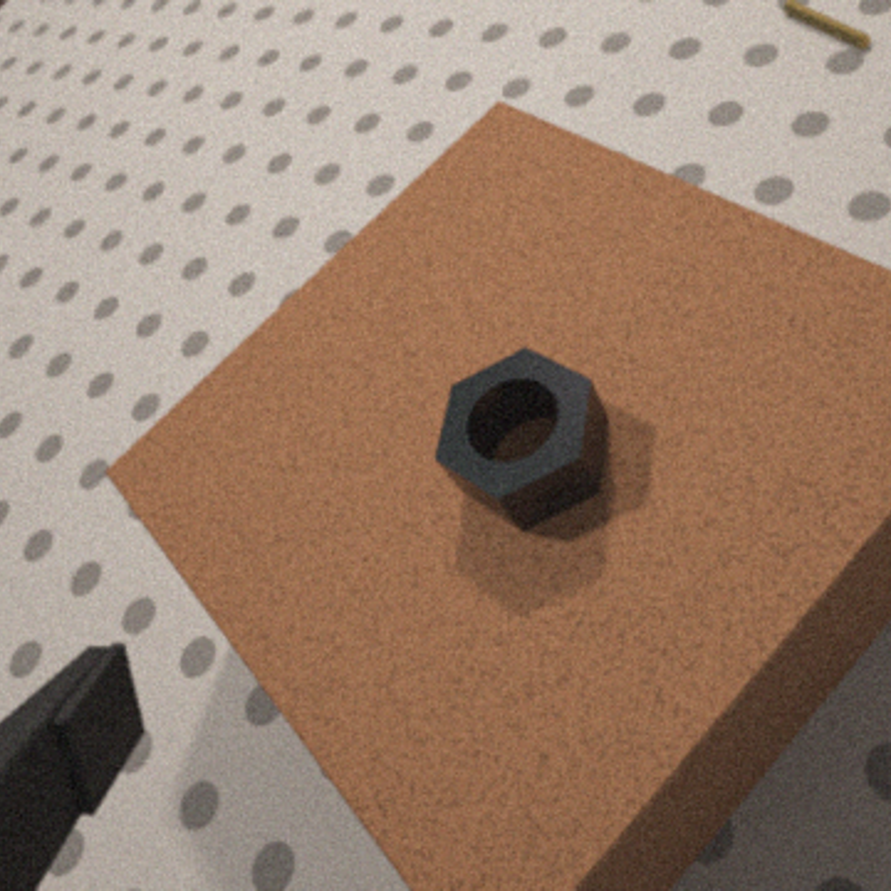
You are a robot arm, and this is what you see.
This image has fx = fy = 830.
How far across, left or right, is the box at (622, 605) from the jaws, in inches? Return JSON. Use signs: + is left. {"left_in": -0.7}
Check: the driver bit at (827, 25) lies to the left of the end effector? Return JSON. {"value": false}
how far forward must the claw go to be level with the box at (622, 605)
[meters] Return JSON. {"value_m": 0.057}
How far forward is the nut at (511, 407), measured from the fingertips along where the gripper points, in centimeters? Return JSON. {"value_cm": 9.4}
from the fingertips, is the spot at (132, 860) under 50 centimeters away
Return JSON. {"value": true}
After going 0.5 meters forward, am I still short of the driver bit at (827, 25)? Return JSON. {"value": false}
